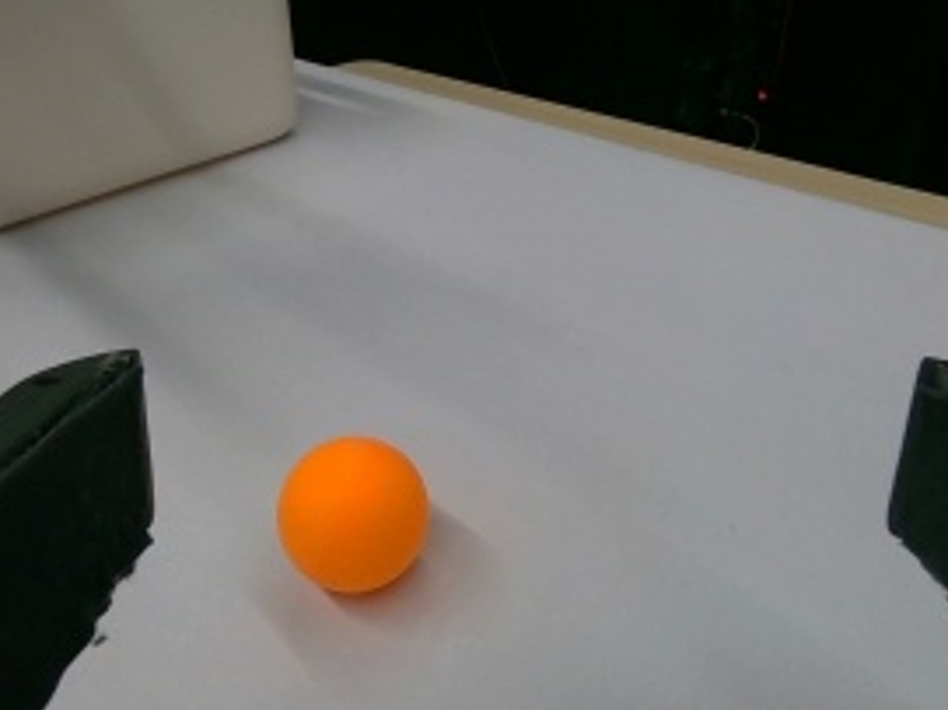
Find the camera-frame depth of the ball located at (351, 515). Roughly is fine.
18cm
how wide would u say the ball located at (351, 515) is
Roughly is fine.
4cm
